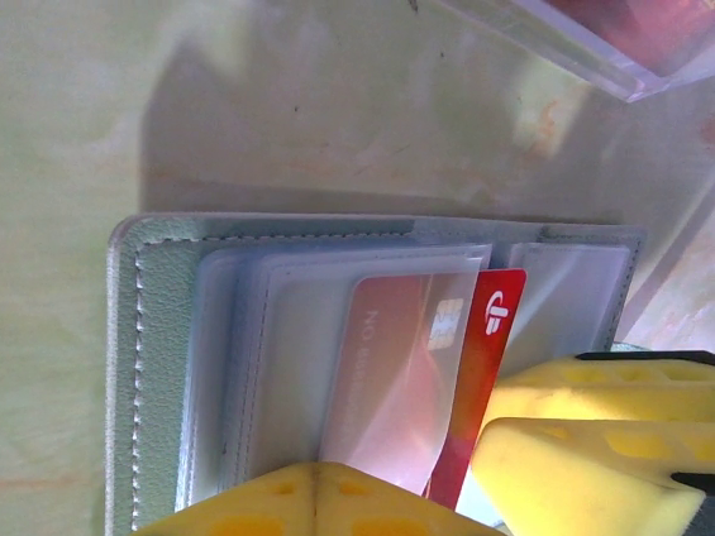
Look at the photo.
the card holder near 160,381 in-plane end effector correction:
left: 2.4 centimetres and up: 2.5 centimetres
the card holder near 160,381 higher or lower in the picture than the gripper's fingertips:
higher
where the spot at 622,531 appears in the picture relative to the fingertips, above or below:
below
